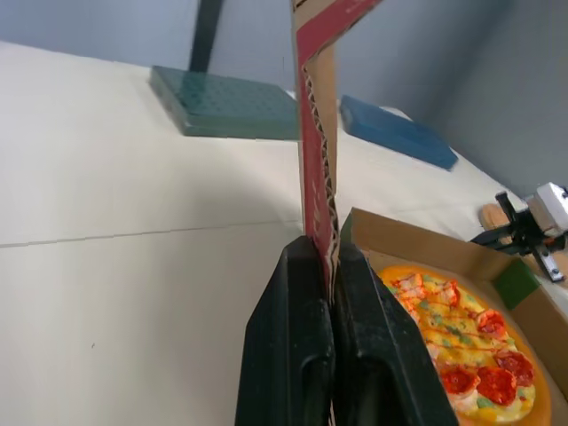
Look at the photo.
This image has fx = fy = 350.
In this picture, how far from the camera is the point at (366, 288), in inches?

It's 2.7 in away.

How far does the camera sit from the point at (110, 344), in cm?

Depth: 20.9 cm.

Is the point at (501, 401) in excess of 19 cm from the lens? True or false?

True

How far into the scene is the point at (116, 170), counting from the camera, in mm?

Maybe 336 mm.

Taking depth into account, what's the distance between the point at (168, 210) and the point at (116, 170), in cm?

approx 7.1 cm

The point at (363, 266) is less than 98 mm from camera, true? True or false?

True

